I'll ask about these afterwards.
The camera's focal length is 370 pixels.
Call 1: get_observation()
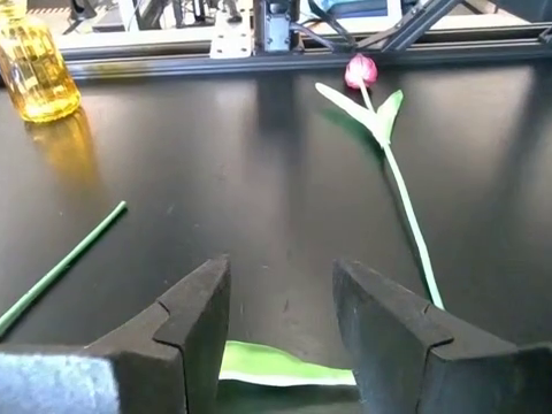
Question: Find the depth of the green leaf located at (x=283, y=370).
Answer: 17.0 centimeters

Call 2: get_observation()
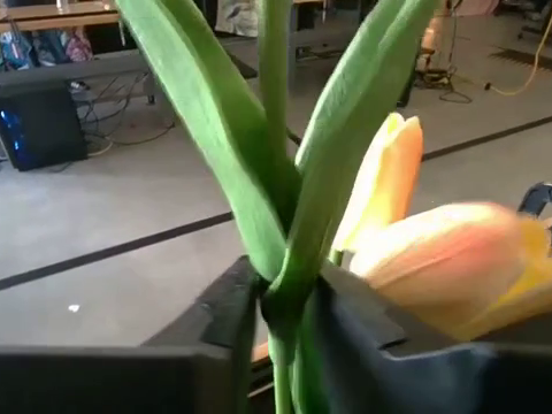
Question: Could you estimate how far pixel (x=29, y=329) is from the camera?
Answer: 139.9 centimeters

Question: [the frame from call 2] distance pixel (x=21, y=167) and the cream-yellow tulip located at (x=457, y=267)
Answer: 286.8 centimeters

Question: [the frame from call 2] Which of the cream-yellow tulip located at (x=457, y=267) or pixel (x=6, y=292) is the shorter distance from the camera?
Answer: the cream-yellow tulip located at (x=457, y=267)

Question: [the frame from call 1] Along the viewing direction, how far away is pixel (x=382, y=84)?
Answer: 42.8 centimeters

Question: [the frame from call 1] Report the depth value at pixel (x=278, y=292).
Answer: 22.5 centimeters

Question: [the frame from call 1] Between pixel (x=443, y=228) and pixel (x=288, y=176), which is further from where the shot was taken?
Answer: pixel (x=288, y=176)

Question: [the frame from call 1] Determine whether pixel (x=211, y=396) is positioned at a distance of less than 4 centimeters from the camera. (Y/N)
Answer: N

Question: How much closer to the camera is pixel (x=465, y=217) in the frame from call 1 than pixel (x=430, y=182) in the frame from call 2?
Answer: 203.7 centimeters

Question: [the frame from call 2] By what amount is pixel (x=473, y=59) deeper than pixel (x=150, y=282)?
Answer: 273.0 centimeters

